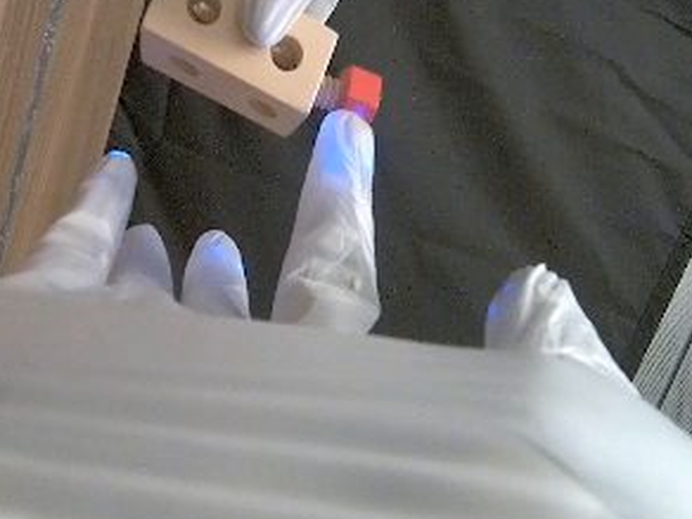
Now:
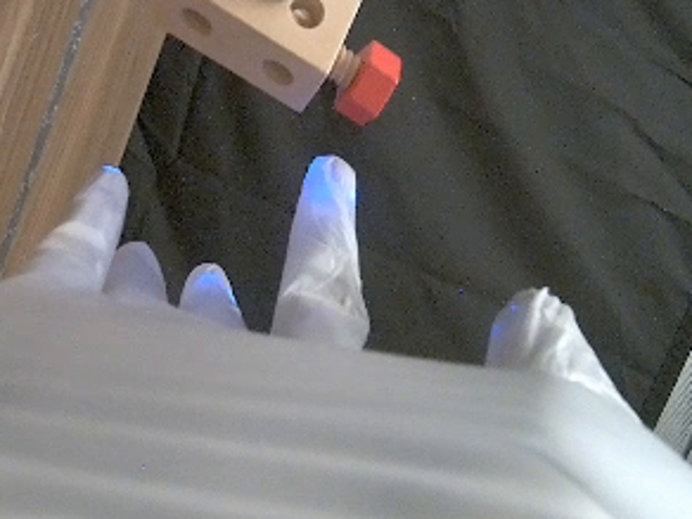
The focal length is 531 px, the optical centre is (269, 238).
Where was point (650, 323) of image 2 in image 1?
[637, 270]
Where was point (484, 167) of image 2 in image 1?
[472, 126]
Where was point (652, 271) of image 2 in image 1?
[639, 219]
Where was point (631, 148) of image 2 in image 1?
[618, 98]
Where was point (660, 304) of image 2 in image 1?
[645, 251]
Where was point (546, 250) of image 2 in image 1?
[534, 205]
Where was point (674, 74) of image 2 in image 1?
[662, 20]
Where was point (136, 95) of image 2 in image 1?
[116, 78]
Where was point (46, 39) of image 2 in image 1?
[20, 47]
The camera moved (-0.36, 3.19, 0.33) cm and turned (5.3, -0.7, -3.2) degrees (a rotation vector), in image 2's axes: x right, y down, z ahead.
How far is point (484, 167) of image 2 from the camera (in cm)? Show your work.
Same point in image 1: (472, 126)
Lens distortion: small, but non-square pixels can throw off triangulation
Estimated depth ~ 70.3 cm
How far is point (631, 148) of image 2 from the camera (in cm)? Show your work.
Same point in image 1: (618, 98)
Lens distortion: small, but non-square pixels can throw off triangulation
Estimated depth ~ 71.1 cm
